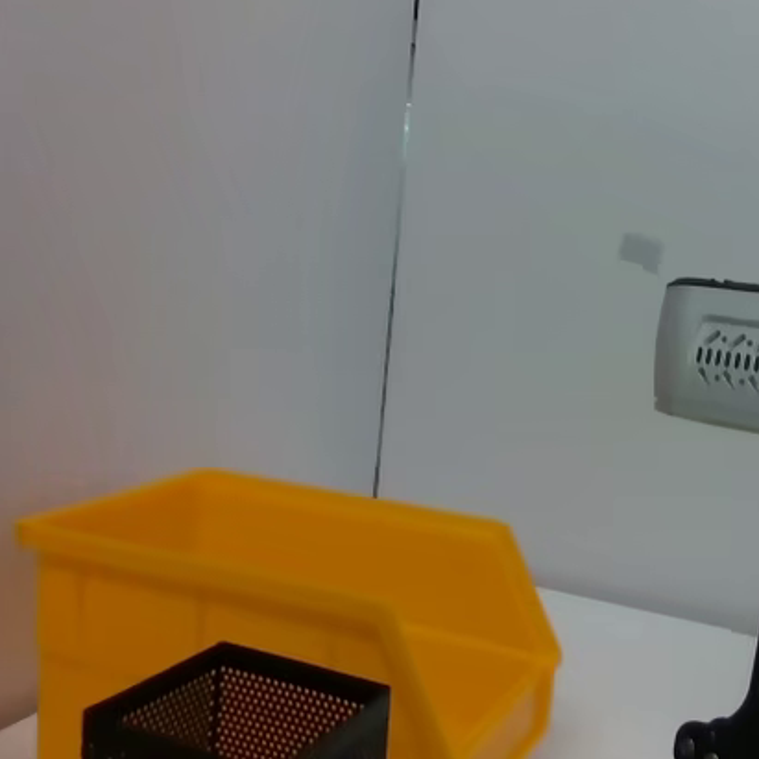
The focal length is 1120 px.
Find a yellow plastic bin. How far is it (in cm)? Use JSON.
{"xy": [189, 530], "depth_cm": 60.5}
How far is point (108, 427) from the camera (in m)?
0.618
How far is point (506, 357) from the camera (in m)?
0.860
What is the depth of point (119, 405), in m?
0.624
